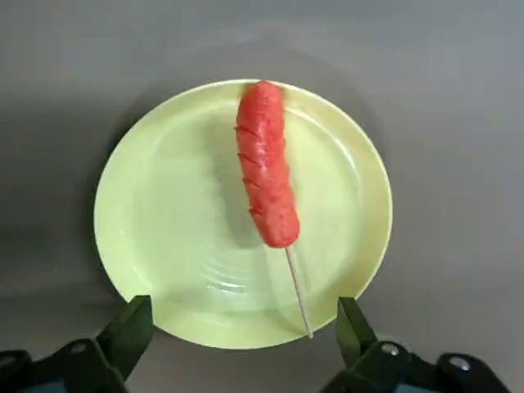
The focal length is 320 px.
How far does the sausage at (269,168) lie from the point of view of this shot? Roughly is fine. 17 centimetres.
Side offset from my fingertips to the yellow plate at (184,271)? Roughly is fine. Left by 5 centimetres.
Estimate how far from the lens the yellow plate at (184,271) is. Roughly is fine. 22 centimetres.
Looking down from my wrist, is the sausage at (269,168) off to my left? No.
As the gripper's camera sees it, which way, up or down, to aim at the sausage at (269,168)? Up.
